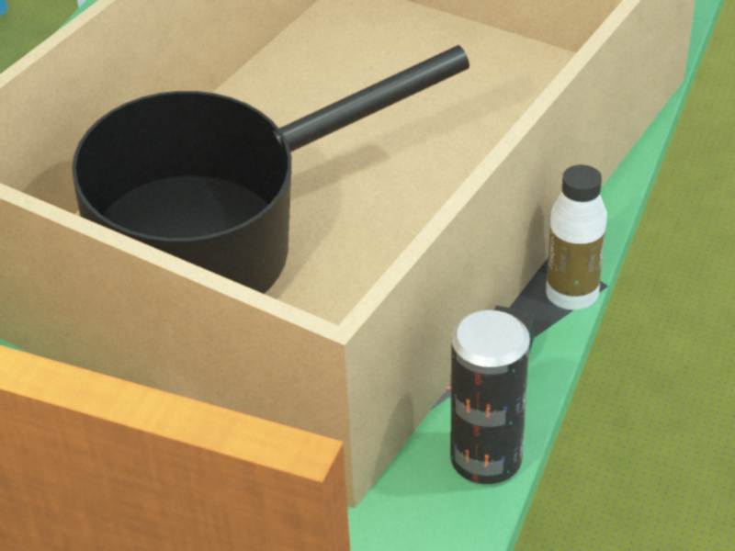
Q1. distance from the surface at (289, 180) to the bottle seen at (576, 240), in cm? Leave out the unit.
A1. 22.8

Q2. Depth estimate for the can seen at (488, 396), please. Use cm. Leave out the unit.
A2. 99.2

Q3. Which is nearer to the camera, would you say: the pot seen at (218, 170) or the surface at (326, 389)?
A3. surface at (326, 389)

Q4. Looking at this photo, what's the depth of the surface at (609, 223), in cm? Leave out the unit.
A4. 126.7

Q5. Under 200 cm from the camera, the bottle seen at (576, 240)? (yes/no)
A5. Yes.

